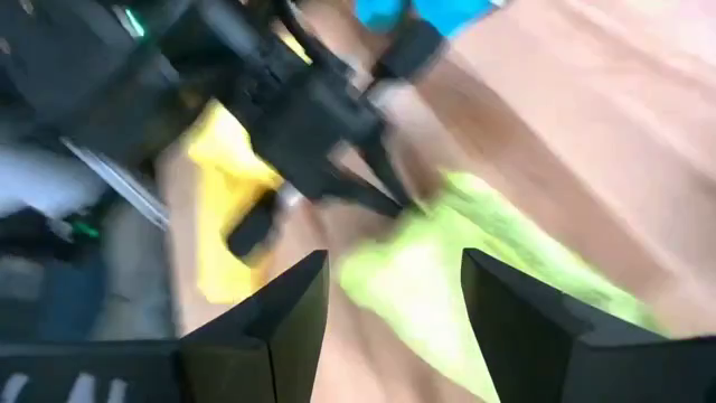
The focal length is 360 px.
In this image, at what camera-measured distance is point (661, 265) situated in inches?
7.11

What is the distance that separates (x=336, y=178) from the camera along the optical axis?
21.7 cm

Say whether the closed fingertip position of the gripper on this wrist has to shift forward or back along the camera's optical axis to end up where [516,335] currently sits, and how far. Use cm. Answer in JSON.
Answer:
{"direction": "back", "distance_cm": 3.5}

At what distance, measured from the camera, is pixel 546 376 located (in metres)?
0.065

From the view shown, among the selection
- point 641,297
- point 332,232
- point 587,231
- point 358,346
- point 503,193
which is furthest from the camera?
point 332,232

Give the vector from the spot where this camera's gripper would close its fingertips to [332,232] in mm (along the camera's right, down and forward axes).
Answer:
(-38, 7, 201)

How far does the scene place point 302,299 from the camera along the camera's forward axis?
7.4 cm

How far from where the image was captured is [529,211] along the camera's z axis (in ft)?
0.734

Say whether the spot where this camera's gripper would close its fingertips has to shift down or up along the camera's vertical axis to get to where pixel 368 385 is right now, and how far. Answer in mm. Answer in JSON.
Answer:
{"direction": "down", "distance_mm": 111}

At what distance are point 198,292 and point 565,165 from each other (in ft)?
1.229

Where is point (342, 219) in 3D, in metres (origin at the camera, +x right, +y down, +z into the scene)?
(-0.019, 0.015, 0.308)

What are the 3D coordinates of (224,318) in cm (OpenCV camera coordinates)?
(-2.5, 2.1, 6.4)

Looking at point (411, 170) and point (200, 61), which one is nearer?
point (200, 61)

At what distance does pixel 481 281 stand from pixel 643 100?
189 mm

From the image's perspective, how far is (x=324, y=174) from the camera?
0.208 m

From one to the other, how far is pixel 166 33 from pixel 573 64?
0.762 feet

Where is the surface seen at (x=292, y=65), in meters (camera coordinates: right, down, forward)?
(-0.038, -0.073, 0.190)

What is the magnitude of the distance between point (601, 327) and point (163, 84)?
17.3cm

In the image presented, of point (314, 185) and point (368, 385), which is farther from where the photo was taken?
point (368, 385)

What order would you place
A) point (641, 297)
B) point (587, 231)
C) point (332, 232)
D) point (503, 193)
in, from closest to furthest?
point (641, 297), point (587, 231), point (503, 193), point (332, 232)

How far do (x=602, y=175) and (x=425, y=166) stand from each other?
114 millimetres

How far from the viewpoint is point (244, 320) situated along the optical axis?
6.3 centimetres

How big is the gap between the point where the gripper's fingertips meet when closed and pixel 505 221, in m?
0.114

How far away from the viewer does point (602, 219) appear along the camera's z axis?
20.0cm

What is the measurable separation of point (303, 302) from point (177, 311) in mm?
406

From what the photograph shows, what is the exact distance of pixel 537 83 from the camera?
24.1 cm

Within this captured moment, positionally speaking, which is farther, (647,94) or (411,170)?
(411,170)
